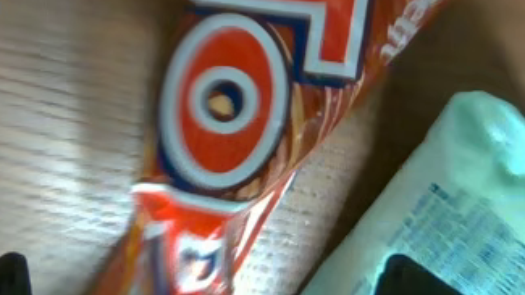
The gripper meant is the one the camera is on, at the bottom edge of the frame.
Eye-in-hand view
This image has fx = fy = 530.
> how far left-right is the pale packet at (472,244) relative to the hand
0.051 metres to the right
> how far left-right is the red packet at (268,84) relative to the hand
0.014 metres to the right
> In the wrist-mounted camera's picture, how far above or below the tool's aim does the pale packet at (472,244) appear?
0.007 metres up
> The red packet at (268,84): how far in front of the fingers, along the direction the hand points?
0.017 metres
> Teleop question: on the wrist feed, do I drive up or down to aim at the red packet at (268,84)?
up
